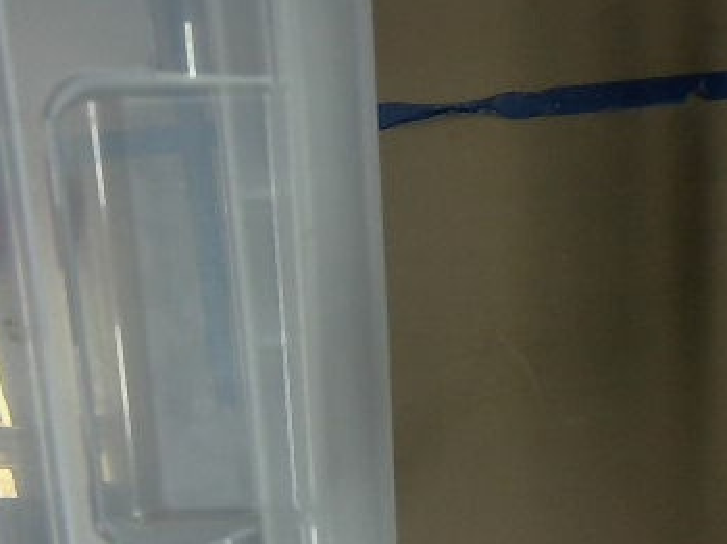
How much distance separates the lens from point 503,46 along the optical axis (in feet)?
1.089

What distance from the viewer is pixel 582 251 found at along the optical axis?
0.351 metres

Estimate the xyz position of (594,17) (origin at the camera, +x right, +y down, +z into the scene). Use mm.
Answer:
(80, -88, 328)

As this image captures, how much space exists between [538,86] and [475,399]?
0.120m

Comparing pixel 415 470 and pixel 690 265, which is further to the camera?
pixel 415 470

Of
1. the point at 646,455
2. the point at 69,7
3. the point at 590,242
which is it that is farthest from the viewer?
the point at 646,455

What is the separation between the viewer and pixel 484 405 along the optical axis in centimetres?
36.9

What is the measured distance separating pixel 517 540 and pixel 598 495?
0.122 ft

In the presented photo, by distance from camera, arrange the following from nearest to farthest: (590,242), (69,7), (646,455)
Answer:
(69,7) → (590,242) → (646,455)

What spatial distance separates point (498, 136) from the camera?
1.117ft

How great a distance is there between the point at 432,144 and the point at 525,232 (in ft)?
0.155

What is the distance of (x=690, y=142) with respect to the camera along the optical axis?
1.109ft

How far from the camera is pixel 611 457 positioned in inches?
14.68

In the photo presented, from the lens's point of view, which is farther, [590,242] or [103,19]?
[590,242]

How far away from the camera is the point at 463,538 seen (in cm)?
38.5

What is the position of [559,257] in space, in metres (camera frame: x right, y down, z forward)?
(0.072, -0.005, 0.352)

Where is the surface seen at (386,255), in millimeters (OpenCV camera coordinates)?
(8, -6, 354)

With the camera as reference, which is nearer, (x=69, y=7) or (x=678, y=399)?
(x=69, y=7)

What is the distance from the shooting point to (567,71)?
0.333 m

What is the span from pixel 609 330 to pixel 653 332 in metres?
0.017

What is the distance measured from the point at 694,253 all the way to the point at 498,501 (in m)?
0.123

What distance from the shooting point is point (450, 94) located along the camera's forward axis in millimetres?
337

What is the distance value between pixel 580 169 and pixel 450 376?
3.61 inches
